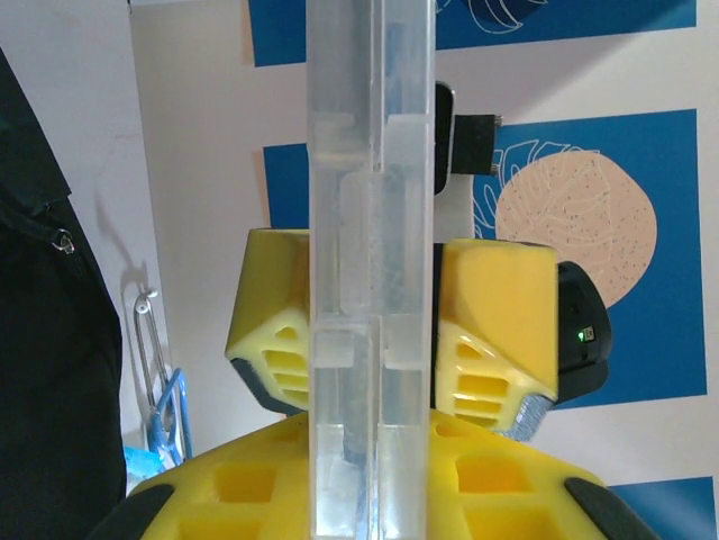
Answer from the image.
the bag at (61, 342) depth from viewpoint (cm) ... 27
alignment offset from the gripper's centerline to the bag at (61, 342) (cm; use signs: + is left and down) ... [19, 9]
